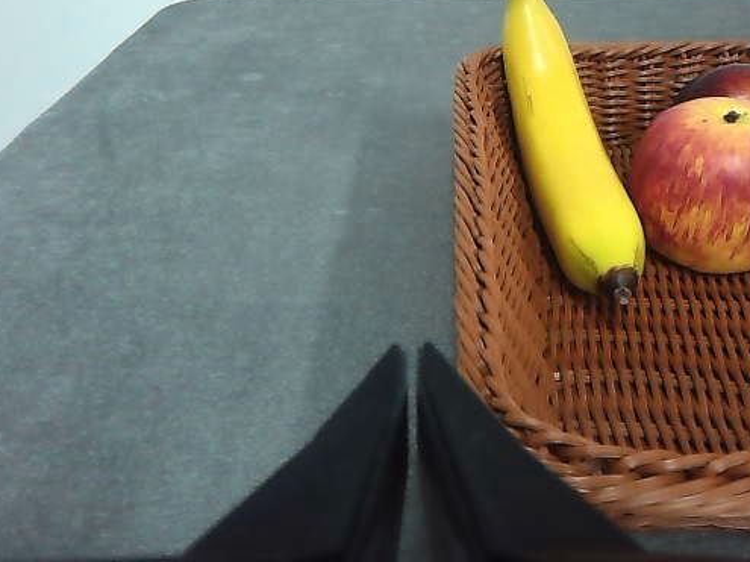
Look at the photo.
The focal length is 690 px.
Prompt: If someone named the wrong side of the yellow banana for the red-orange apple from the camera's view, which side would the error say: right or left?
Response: left

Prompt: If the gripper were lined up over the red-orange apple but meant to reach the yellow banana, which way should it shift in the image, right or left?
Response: left

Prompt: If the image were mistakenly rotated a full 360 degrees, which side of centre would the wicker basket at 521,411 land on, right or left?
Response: right

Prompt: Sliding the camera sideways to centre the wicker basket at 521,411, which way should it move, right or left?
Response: right

